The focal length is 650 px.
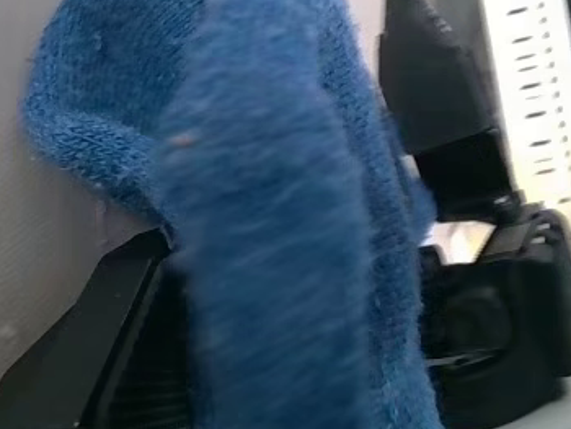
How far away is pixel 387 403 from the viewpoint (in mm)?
77

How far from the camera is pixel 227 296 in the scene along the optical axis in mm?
66

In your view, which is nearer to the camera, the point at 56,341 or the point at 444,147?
the point at 56,341

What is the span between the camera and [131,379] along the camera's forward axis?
0.07 m

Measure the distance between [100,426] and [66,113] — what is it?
0.04 m

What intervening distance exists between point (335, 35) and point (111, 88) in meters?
0.04

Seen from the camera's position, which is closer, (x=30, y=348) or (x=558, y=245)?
(x=30, y=348)

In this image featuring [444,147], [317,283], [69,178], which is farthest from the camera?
[444,147]

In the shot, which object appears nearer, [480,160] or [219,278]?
[219,278]

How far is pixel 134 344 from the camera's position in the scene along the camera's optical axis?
0.229 ft

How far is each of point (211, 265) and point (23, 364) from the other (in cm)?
2.4

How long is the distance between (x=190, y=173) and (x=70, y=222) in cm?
3.0

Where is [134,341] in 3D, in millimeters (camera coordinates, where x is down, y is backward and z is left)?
(13, -70, 16)

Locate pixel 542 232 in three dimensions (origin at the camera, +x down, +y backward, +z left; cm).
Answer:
(0.4, -14.3, -5.9)

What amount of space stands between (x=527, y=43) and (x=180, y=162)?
1.320 ft

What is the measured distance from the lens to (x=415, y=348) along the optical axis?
0.306 feet

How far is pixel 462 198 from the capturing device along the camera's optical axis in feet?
0.54

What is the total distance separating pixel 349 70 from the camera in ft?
0.31

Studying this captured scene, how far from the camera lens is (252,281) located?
0.07m

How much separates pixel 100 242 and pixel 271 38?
0.131ft

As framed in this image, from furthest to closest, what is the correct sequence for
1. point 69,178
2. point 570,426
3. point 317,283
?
1. point 570,426
2. point 69,178
3. point 317,283

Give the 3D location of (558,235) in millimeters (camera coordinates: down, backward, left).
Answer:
(5, -141, -62)

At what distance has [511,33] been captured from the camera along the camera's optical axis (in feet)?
1.38
